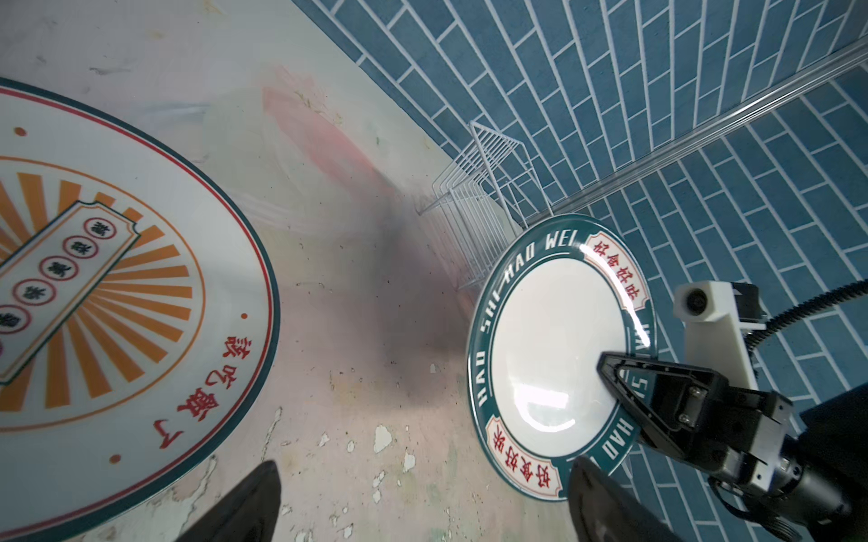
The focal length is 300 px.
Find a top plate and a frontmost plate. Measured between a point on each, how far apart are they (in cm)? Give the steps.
Top plate: at (140, 317), depth ≈ 15.4 cm
Frontmost plate: at (565, 300), depth ≈ 21.0 cm
Offset across the image ≈ 24.1 cm
Depth offset = 21.0 − 15.4 = 5.6 cm
Straight-line distance = √(offset across the image² + depth offset²) = √(24.1² + 5.6²) = 24.7 cm
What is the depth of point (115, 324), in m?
0.14
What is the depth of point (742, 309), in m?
0.23
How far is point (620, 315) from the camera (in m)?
0.23
